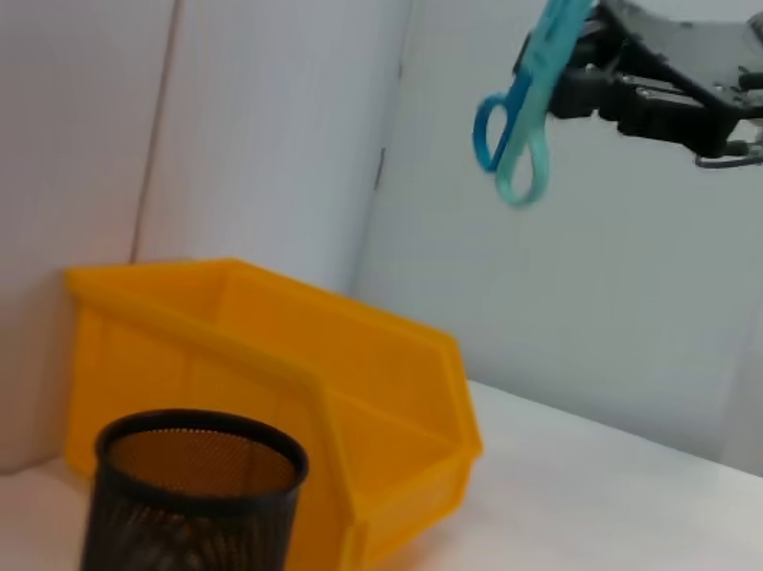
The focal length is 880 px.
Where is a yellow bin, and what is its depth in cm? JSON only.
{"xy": [228, 336], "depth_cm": 44.0}
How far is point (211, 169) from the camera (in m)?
0.606
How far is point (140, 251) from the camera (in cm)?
55.4
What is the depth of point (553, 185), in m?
0.858
